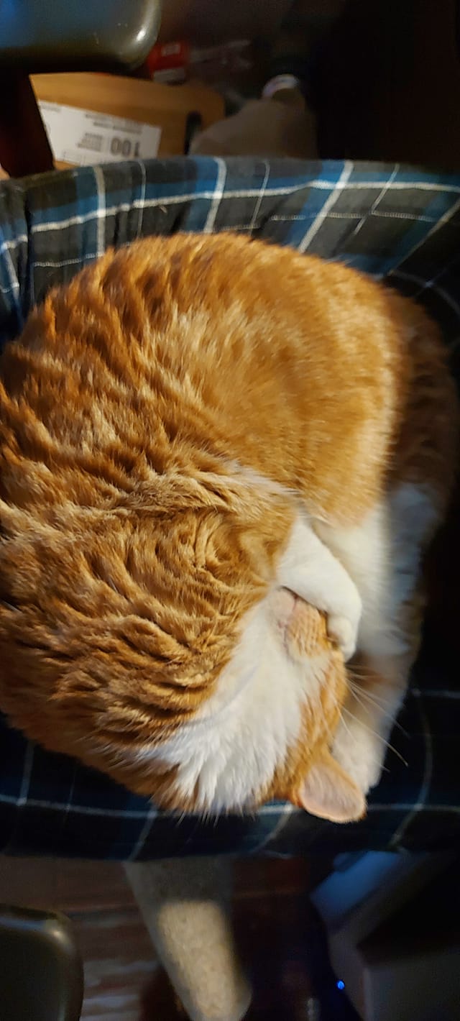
Who's closer to the camera, pixel (413, 19) or pixel (8, 564)?
=> pixel (8, 564)
Find the distance between the printed label on box at (96, 136) and pixel (77, 324). (in m)
=> 0.533
How far from the camera would you say the printed label on box is (m)?
=> 1.015
How far does pixel (238, 458) lie from the point of view of this shot (m)?
=> 0.568
